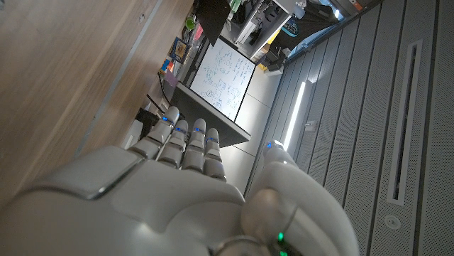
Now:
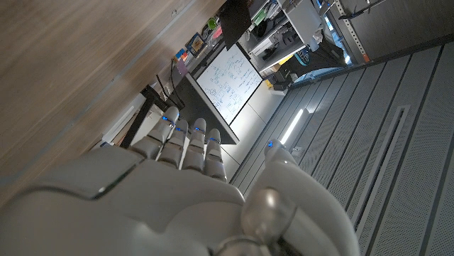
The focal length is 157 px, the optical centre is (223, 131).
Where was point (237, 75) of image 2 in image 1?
[229, 69]
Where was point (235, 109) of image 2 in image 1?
[235, 103]
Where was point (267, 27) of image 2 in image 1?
[246, 10]
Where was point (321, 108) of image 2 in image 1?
[324, 74]
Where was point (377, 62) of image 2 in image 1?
[371, 6]
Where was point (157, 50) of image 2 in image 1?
[137, 67]
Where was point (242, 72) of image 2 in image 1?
[233, 64]
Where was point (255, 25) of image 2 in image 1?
[234, 12]
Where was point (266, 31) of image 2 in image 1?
[246, 15]
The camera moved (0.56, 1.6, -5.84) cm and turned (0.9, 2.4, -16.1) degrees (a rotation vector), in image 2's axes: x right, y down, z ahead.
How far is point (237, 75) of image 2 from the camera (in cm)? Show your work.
Match in image 1: (229, 69)
Lens distortion: small
With the camera's turn undone = (229, 69) rotated by (-0.9, -2.4, 16.1) degrees = (239, 75)
Parallax in x = 239 - 237 = 2 px, too small to triangulate
Depth by eye ≈ 238.7 cm
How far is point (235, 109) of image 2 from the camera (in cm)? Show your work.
Match in image 1: (235, 103)
Lens distortion: small
With the camera's turn undone = (235, 103) rotated by (-0.9, -2.4, 16.1) degrees = (235, 109)
Parallax in x = 235 - 235 = 0 px, too small to triangulate
Depth by eye ≈ 240.8 cm
